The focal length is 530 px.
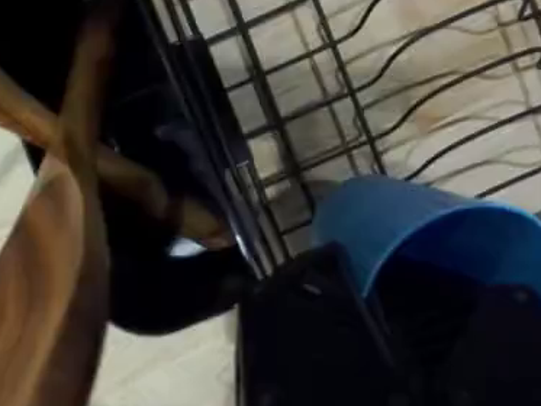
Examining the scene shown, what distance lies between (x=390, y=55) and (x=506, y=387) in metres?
0.22

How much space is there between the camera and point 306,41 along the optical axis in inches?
11.90

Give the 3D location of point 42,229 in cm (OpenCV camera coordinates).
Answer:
(-5.5, 0.6, 12.4)

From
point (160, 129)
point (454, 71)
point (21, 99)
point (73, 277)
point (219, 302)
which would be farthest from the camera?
point (454, 71)

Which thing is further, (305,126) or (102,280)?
(305,126)

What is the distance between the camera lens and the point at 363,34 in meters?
0.31

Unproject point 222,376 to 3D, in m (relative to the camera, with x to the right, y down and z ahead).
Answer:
(-0.028, 0.100, 0.298)

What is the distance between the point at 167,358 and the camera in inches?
11.57

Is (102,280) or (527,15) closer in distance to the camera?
(102,280)

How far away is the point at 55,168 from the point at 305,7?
0.21 metres

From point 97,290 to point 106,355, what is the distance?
0.736 feet

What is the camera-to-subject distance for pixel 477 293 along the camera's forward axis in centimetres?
17.3

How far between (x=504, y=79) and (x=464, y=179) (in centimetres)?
6.1

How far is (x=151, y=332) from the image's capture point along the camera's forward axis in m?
0.17

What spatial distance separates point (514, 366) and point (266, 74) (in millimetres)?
206

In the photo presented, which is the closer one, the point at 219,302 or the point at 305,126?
the point at 219,302

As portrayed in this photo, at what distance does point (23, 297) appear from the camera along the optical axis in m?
0.12

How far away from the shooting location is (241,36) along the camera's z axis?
0.30 m

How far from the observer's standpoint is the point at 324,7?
30.3 centimetres

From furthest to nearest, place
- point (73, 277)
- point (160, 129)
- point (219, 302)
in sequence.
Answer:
point (160, 129)
point (219, 302)
point (73, 277)

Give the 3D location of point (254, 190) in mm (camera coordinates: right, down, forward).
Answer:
(-9, -7, 296)

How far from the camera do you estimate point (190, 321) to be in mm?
169

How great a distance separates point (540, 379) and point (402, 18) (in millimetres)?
227
